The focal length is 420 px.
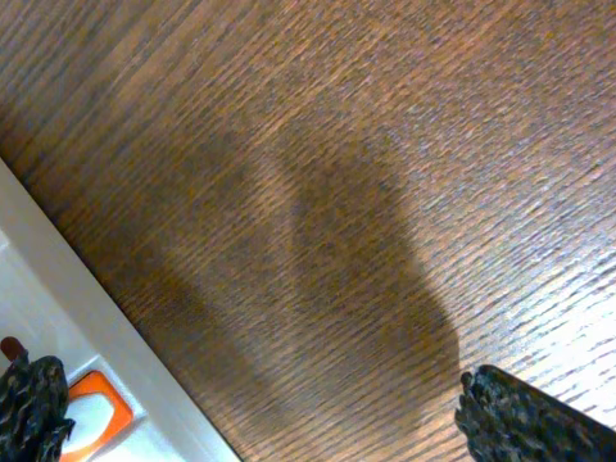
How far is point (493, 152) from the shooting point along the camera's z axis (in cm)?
9.9

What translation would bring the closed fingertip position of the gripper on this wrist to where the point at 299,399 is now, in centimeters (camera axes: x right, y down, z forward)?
(0.6, 1.2, 2.0)

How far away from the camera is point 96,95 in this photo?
10.6 centimetres

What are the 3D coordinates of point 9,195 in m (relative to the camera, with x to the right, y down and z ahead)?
(-0.079, -0.009, 0.103)

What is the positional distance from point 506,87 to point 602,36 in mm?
20

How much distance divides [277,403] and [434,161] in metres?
0.076

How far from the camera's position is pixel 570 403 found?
10.6cm

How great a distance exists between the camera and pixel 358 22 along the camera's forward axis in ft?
0.318

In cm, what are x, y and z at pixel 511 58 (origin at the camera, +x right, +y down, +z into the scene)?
(4.4, -3.8, 9.5)

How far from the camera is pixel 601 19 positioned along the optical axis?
9.2 centimetres

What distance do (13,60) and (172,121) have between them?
0.050 meters

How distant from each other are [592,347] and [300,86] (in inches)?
3.62

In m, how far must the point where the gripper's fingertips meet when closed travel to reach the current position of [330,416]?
0.029

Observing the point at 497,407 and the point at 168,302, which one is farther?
the point at 168,302

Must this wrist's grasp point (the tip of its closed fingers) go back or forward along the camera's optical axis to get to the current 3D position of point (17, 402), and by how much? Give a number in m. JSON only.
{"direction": "back", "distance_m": 0.022}

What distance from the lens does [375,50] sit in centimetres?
9.7

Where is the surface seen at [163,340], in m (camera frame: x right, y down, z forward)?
(-0.041, 0.031, 0.115)

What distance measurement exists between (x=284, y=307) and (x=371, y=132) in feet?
0.162

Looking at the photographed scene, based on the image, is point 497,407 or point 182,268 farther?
point 182,268

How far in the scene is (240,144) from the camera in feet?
0.342

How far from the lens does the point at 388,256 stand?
0.105 metres

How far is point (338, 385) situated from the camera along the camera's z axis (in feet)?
0.369

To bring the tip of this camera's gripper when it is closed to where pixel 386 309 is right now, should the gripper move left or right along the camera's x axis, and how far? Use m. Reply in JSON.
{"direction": "right", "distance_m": 0.028}

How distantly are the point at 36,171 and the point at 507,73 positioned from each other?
0.403ft
